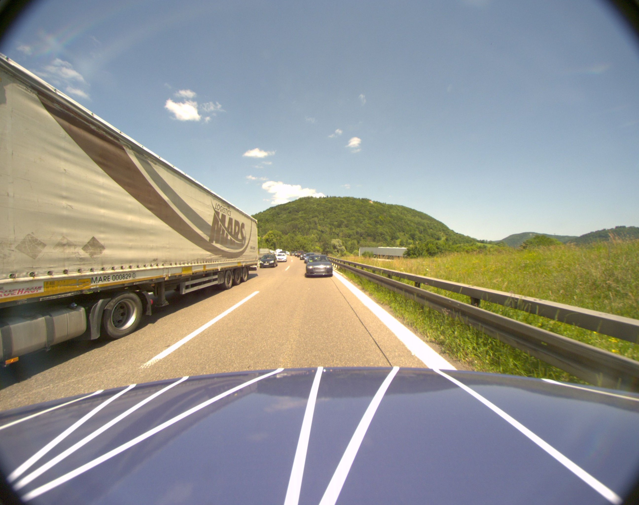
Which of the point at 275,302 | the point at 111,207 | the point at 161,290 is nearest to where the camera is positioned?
the point at 111,207

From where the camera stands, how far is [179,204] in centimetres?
644

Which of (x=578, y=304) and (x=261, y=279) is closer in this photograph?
(x=578, y=304)

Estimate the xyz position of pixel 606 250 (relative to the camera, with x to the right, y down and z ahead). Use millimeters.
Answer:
(11497, -186, 9031)

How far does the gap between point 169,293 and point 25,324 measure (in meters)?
4.14

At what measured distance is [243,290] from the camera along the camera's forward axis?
10465mm

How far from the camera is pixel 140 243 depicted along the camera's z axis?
4915mm

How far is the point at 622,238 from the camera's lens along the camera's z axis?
829 cm

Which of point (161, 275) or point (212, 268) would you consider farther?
point (212, 268)

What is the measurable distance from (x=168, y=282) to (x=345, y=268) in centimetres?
1099

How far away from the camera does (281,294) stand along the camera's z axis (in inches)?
361

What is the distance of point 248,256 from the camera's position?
43.6 feet

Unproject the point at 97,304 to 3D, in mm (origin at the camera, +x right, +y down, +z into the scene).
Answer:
(-4077, 911, 4105)

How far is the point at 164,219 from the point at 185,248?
1.18 metres

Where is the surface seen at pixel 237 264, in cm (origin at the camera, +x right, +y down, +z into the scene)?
(-418, 49, 1120)

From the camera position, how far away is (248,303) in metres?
7.73

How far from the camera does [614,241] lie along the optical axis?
8.40 m

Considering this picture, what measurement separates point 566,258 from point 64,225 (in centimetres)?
1594

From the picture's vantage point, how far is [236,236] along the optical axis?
11.3 metres

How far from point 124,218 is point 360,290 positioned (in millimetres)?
7842

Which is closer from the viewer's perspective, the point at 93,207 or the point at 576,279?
the point at 93,207

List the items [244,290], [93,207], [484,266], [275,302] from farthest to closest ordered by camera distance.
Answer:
[484,266] → [244,290] → [275,302] → [93,207]

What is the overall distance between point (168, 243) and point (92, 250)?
2042 mm
